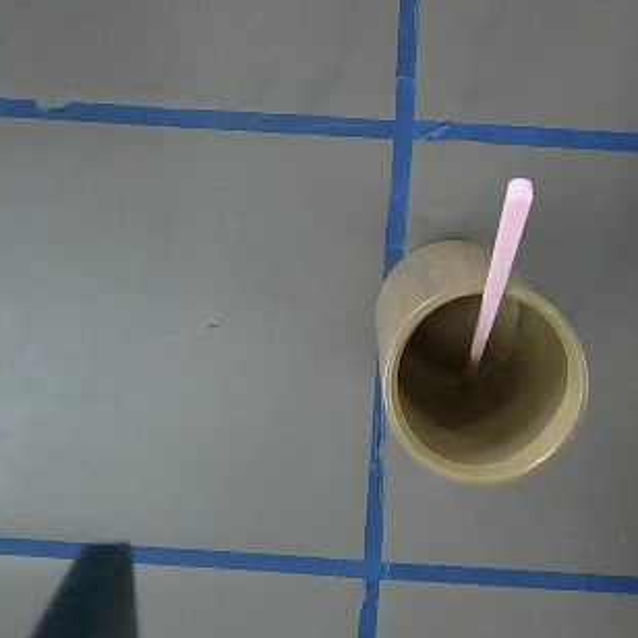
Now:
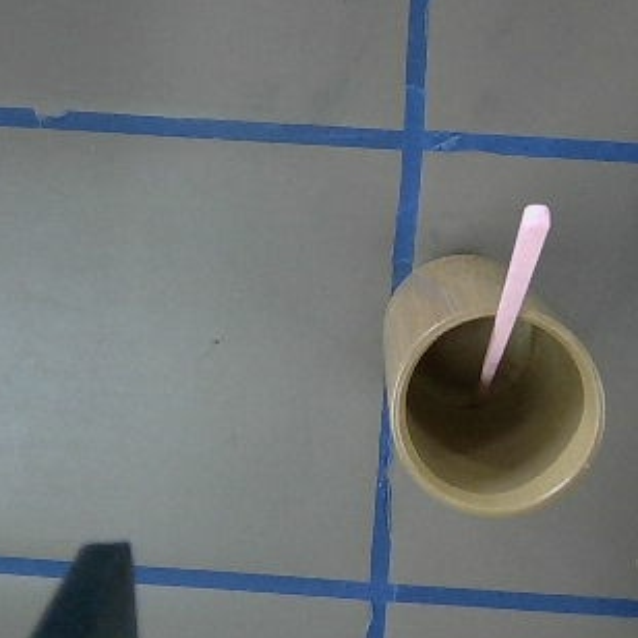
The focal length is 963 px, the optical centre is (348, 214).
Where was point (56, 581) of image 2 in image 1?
[57, 570]
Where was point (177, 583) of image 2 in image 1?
[176, 562]
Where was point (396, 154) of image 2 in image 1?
[388, 143]
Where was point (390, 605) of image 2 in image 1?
[383, 583]
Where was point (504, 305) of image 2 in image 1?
[490, 282]
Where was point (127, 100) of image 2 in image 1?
[126, 91]
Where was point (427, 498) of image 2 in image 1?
[419, 473]
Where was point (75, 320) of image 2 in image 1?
[76, 305]
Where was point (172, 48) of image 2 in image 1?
[171, 41]
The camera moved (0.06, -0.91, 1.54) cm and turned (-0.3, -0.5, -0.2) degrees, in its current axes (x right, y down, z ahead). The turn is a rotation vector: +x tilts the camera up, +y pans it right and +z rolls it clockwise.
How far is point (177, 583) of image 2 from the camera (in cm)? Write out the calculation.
Same point in image 1: (176, 562)
Lens distortion: small
Without the rotation = (176, 562) rotated by (0.3, 0.5, 0.2) degrees = (184, 555)
Shift in y = 555 - 583 = -28 px
Pixels from centre = 555 - 214 = 341 px
Depth = (focal length * move down - pixels from centre * move ahead) / shift = (963 * (-0.91) - 341 * 1.54) / (-28) = (-876.33 - 525.14) / (-28) = -1401.47 / (-28) = 50.1 cm
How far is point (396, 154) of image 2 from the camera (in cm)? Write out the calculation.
Same point in image 1: (388, 143)
Lens distortion: small
Without the rotation = (388, 143) rotated by (0.3, 0.5, 0.2) degrees = (397, 138)
Shift in y = 138 - 154 = -16 px
Pixels from centre = 138 - 214 = -76 px
Depth = (focal length * move down - pixels from centre * move ahead) / shift = (963 * (-0.91) - (-76) * 1.54) / (-16) = (-876.33 - (-117.04)) / (-16) = -759.29 / (-16) = 47.5 cm
